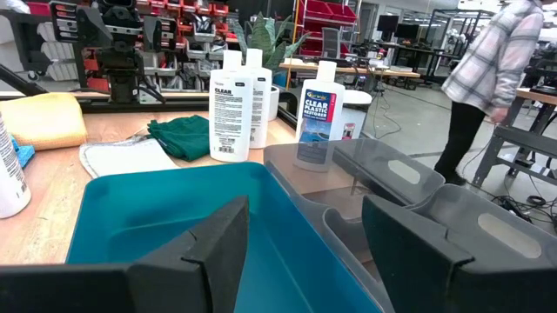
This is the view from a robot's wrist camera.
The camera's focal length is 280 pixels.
> If the camera's view of one object were obstructed by the other after lining them up, which would be getting obstructed, the small white plastic bottle at (x=319, y=127) or the carried bottle at (x=14, y=189)?
the small white plastic bottle
> Which side of the small white plastic bottle at (x=319, y=127) needs a block so the carried bottle at (x=14, y=189) can't slide sideways into it, left or right, from the camera's view?
left
> Which of the carried bottle at (x=14, y=189) or the small white plastic bottle at (x=319, y=127) does not have the other one to its right, from the camera's view?
the small white plastic bottle
